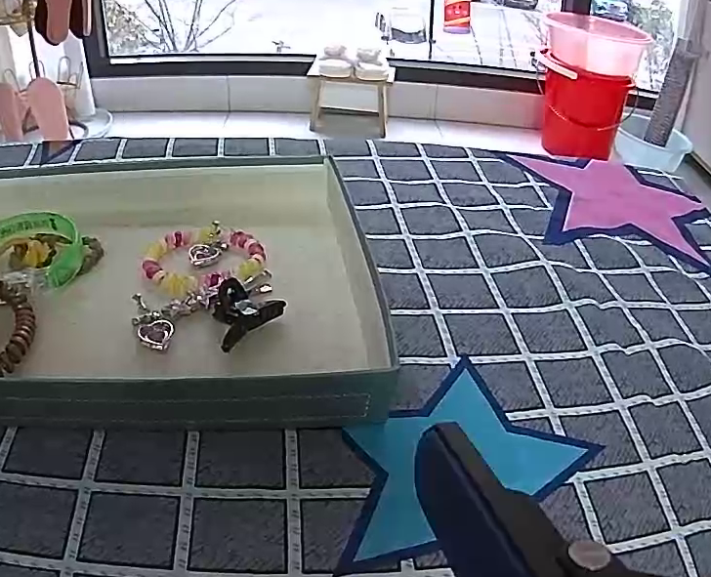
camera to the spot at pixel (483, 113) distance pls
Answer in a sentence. Measured from the camera, the spot at pixel (483, 113) is 2.05 metres away.
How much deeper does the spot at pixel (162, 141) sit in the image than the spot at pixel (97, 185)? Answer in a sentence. Behind the spot at pixel (97, 185), at a greater camera distance, sits the spot at pixel (162, 141), by 0.10 metres.
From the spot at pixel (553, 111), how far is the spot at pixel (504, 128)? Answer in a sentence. Measured point to point, the spot at pixel (553, 111) and the spot at pixel (504, 128) are 0.25 metres apart.
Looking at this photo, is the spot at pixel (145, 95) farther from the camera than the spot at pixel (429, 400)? yes
